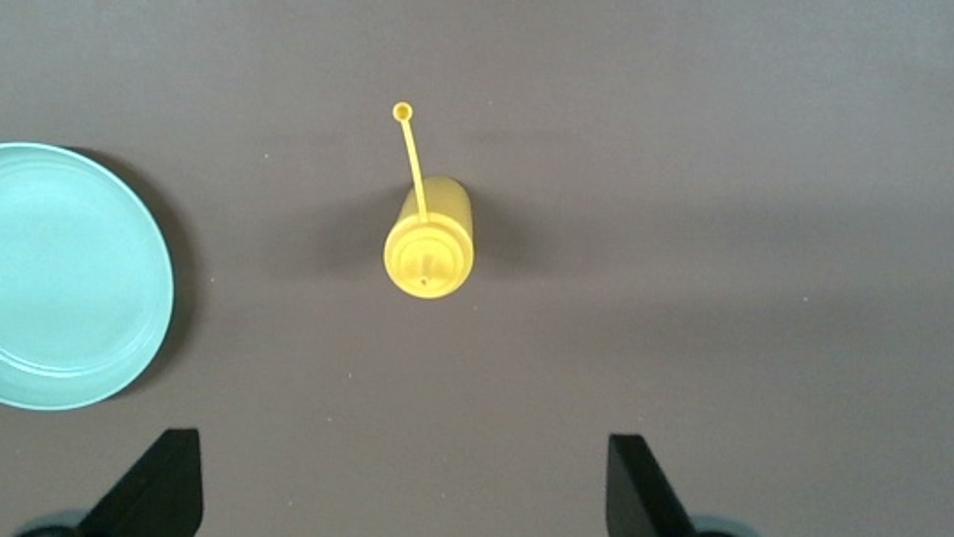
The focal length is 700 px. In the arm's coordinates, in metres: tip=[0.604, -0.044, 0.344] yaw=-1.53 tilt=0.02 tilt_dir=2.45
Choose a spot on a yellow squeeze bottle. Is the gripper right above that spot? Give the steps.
Yellow squeeze bottle: at (428, 251)
Going straight down, the gripper lands at: (437, 262)
Error right in the picture ≈ -0.004 m
Error up in the picture ≈ 0.006 m
Picture right, in the arm's axes = (cos(yaw), sin(yaw)) = (cos(-1.53), sin(-1.53)) = (0.041, -0.999)
Picture up, in the arm's axes = (-sin(yaw), cos(yaw)) = (0.999, 0.041)
Move = error right × picture right + error up × picture up = -0.004 × (0.041, -0.999) + 0.006 × (0.999, 0.041) = (0.006, 0.004) m
Goal = tip + move = (0.604, -0.044) + (0.006, 0.004) = (0.610, -0.040) m
Distance to move = √(0.006² + 0.004²) = 0.007 m
Lined up (within 0.02 m)? 0.007 < 0.02, so yes
